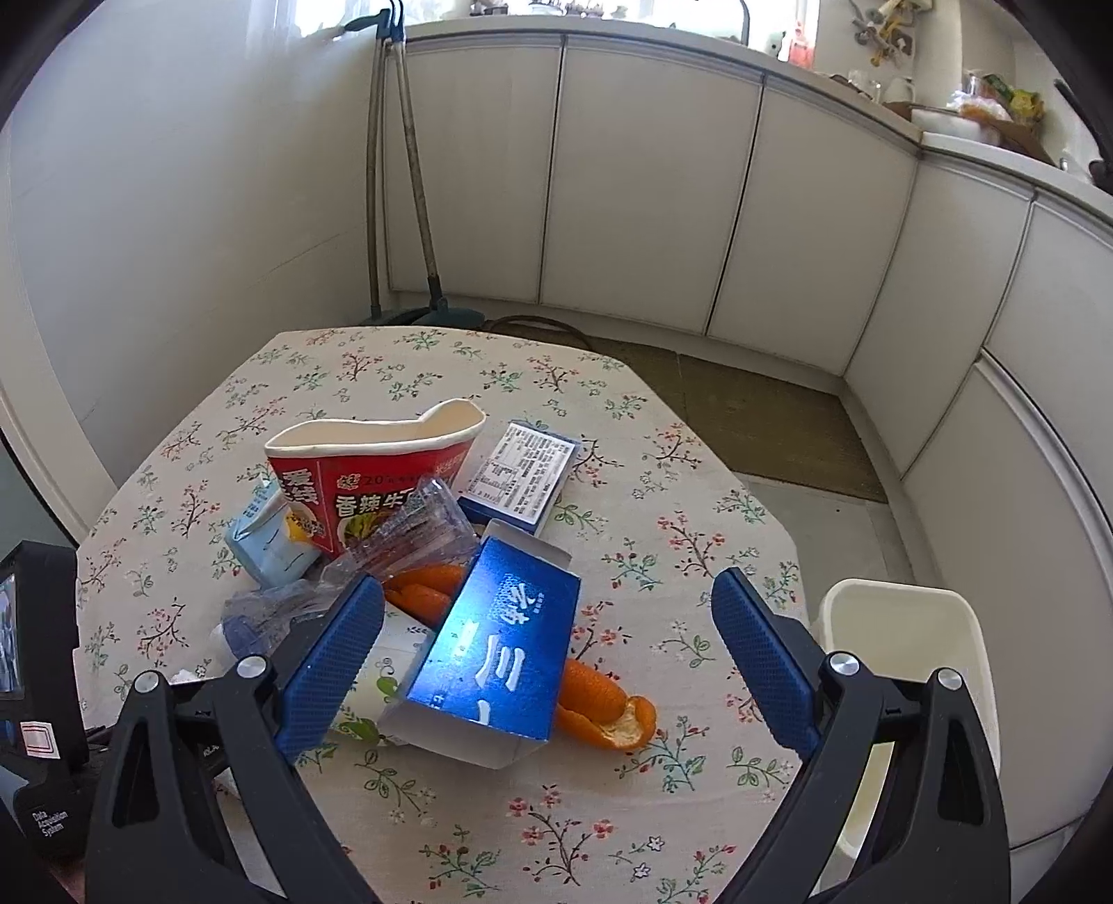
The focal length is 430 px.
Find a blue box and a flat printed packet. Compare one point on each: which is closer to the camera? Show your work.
Blue box: pixel (501, 654), depth ≈ 16.3 cm
Flat printed packet: pixel (522, 477), depth ≈ 29.7 cm
Comparison: 16.3 < 29.7
Closer to the camera: blue box
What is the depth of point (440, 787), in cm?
16.7
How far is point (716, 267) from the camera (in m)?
0.818
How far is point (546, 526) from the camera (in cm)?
29.7
